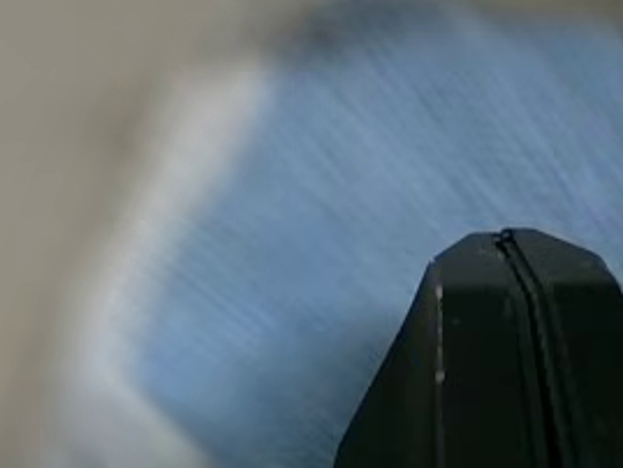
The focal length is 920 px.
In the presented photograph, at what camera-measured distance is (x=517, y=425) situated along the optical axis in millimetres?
65

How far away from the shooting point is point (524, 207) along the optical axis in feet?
0.48

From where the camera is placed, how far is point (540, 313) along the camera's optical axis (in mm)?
74

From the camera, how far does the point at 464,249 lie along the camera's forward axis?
8.8cm

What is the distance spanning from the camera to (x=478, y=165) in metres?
0.15

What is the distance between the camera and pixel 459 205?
0.14 m

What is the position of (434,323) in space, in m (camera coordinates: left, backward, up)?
(-0.010, -0.074, -0.007)

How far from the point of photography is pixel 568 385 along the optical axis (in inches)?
2.63

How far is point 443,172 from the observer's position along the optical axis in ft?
0.49

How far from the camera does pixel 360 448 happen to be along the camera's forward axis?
6.8cm

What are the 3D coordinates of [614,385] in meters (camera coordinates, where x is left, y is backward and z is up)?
(-0.023, -0.067, -0.011)

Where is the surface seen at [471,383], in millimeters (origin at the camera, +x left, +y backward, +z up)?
(-12, -68, -11)
